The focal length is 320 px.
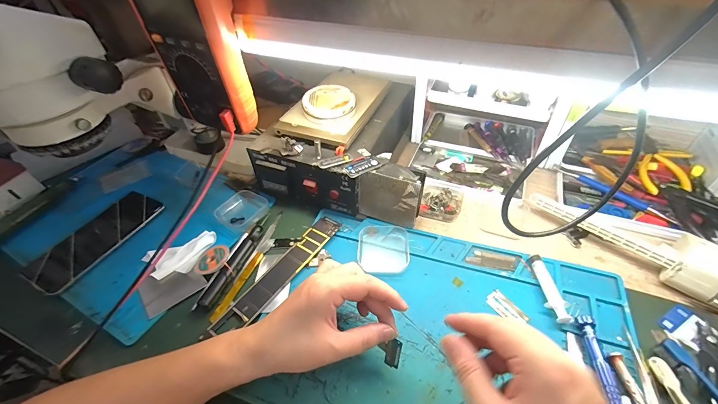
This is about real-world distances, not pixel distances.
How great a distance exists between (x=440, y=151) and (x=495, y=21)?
0.319 meters

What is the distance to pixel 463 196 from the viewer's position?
0.462 metres

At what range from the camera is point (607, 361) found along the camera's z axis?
11.84 inches

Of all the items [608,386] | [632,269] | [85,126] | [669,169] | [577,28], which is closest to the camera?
[577,28]

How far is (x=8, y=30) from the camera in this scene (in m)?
0.259

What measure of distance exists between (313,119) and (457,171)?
0.785ft

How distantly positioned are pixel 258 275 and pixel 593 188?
48.5 centimetres

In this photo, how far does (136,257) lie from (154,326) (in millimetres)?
111

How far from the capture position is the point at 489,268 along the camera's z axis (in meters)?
0.382

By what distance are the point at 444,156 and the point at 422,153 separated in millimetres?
37

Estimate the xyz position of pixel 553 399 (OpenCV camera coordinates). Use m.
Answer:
(0.104, 0.106, 0.170)

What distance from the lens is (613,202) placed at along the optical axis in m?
0.443

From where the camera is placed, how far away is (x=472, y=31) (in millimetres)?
240

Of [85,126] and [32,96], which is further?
[85,126]

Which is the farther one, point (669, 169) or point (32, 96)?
point (669, 169)

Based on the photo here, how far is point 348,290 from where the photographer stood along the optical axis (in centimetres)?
27.6

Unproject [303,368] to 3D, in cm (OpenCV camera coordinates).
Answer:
(-4.6, 14.0, 26.7)

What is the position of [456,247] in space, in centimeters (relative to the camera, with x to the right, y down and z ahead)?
(12.4, 5.7, 40.4)

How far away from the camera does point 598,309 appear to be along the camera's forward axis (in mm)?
339

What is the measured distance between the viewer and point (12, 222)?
0.438 metres

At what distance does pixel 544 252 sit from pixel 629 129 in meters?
0.277

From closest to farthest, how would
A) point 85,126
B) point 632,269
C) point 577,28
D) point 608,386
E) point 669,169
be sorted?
point 577,28 < point 608,386 < point 85,126 < point 632,269 < point 669,169

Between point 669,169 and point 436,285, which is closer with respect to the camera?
point 436,285
